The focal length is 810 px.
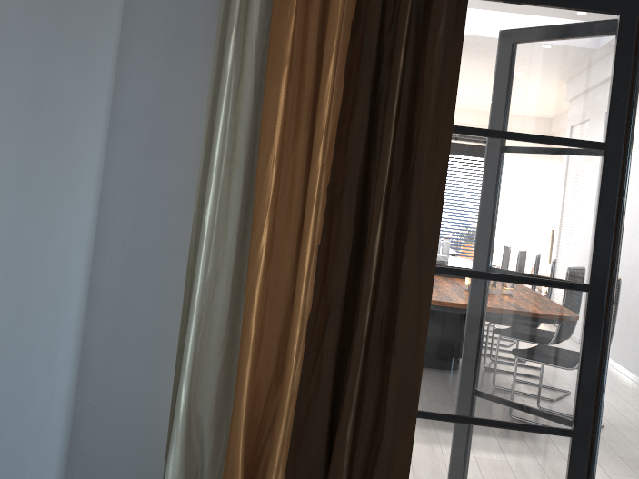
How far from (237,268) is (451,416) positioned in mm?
951

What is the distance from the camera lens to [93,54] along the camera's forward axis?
8.28 feet

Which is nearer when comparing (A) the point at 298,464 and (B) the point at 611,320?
(A) the point at 298,464

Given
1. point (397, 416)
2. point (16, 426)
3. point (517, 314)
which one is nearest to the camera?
point (16, 426)

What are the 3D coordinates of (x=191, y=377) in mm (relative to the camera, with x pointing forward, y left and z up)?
(2671, 415, -447)

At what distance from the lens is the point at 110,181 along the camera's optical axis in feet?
9.05

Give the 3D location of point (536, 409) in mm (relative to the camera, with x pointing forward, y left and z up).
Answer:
(2904, -781, -610)

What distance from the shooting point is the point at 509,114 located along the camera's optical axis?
2.87m

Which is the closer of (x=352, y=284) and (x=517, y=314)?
(x=352, y=284)

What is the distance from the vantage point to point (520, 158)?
2870 mm

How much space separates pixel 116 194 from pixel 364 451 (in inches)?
46.6

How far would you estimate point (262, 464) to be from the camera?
268 cm

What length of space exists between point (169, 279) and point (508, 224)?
1209 millimetres

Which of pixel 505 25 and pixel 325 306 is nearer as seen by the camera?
pixel 325 306

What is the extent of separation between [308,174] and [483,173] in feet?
2.22

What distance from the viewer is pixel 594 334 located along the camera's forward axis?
2866 millimetres

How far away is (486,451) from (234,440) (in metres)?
0.94

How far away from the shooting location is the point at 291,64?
263 centimetres

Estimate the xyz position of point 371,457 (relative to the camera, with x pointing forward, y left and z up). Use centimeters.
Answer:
(257, -16, -68)

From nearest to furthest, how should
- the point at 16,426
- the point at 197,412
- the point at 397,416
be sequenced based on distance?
the point at 16,426, the point at 397,416, the point at 197,412

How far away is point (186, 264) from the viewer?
275cm

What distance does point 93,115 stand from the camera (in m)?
2.60

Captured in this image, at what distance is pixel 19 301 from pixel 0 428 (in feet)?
1.12
